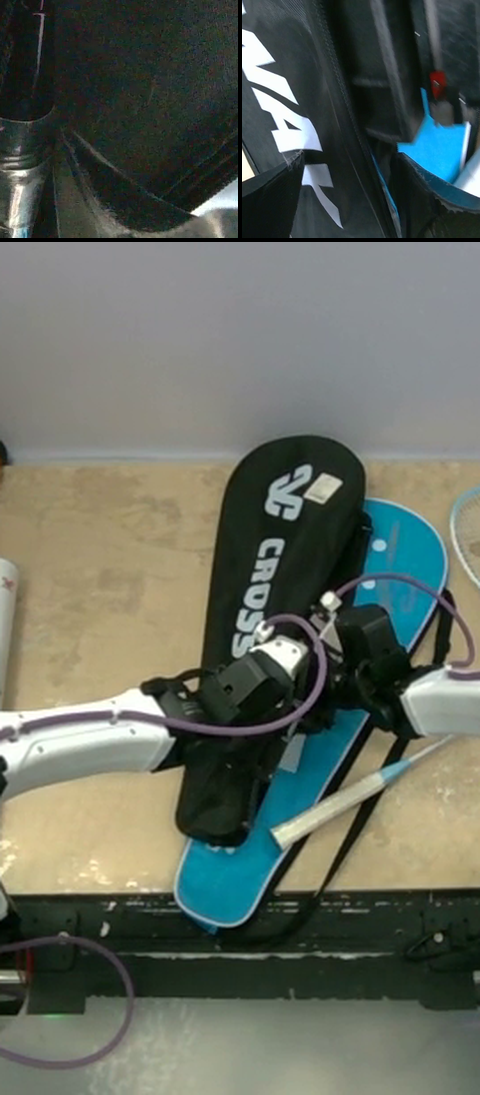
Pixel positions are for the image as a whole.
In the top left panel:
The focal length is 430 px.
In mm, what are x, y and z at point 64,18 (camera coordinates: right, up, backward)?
(-17, 31, -131)

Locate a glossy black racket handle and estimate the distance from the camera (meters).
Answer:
(15, 171), 0.131 meters

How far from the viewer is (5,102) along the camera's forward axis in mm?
118

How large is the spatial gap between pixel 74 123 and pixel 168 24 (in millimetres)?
52

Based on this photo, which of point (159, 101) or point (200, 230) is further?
point (159, 101)

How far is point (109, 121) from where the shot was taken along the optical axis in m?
0.145

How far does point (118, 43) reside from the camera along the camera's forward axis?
0.130 meters

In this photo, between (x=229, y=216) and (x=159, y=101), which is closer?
(x=229, y=216)

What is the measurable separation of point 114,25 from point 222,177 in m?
0.051

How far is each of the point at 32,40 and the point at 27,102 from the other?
0.060 ft

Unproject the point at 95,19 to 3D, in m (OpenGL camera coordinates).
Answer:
(-0.007, 0.030, -0.129)

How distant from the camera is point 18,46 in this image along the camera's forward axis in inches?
4.36

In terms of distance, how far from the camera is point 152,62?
126 mm

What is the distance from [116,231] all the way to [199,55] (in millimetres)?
66

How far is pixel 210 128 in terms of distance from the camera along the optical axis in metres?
0.122

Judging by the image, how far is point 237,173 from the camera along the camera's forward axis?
12.1 centimetres

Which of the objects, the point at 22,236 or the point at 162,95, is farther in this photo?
the point at 22,236

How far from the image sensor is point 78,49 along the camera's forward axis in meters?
0.136
